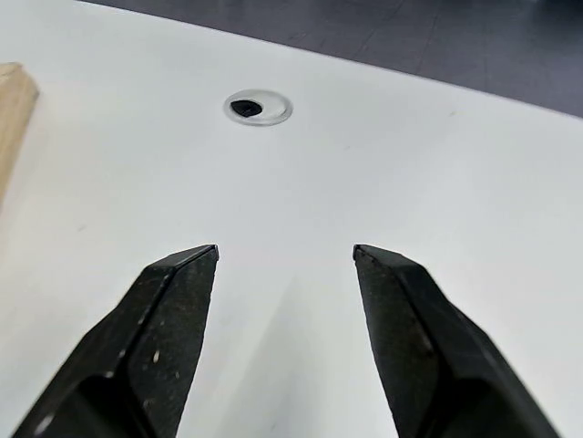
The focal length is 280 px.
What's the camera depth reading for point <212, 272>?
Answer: 10 centimeters.
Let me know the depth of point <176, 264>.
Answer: 7 centimeters.
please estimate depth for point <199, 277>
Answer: 9 centimeters.
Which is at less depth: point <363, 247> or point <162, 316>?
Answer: Point <162, 316>.
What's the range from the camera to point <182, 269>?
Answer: 7 centimeters.
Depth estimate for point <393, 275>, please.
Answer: 7 centimeters.
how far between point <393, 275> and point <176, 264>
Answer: 6 centimeters.
